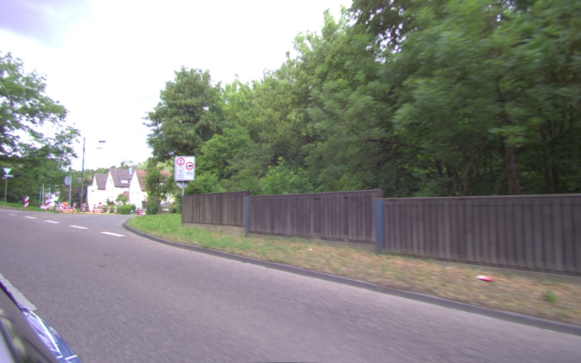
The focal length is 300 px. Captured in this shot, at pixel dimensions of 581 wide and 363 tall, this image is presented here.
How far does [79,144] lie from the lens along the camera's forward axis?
35747mm

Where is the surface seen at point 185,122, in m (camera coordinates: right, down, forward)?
(-9.99, -5.62, 30.02)

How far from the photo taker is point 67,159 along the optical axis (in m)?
34.3

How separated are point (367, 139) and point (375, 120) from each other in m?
0.68

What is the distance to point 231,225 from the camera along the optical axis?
882 cm

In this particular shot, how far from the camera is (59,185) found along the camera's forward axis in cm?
3137

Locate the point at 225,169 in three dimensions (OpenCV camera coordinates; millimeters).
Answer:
(-5408, -949, 26855)

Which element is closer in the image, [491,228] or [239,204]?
[491,228]

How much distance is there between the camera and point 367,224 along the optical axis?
5658mm

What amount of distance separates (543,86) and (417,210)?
12.5 ft

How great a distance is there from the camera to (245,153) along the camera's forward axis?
2721cm

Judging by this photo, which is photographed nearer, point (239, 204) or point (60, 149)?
point (239, 204)

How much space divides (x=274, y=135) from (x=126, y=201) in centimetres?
6480

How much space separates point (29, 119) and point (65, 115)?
641cm

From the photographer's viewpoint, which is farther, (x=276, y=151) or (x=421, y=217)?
(x=276, y=151)

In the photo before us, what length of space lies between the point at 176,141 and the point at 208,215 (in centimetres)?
2012

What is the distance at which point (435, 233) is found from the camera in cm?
484

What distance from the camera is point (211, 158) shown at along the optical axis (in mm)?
28353

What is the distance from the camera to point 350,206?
19.5 feet

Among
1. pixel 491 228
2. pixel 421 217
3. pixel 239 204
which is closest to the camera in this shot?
pixel 491 228

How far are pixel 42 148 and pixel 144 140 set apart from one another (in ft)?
40.7

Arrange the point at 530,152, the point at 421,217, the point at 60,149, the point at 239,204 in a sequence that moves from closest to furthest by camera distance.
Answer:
the point at 421,217
the point at 239,204
the point at 530,152
the point at 60,149

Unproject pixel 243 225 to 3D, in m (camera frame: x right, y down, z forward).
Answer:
(-1.18, 1.21, 8.38)
